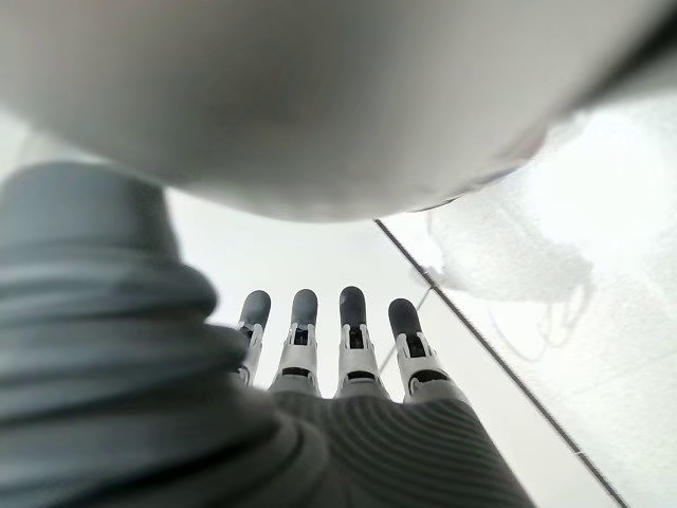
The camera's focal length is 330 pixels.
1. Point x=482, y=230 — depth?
588 mm
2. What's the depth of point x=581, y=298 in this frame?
540 mm
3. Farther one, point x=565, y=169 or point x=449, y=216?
point x=449, y=216
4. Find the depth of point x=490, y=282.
595 mm
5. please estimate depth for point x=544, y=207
543 mm
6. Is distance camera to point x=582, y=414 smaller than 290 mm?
no
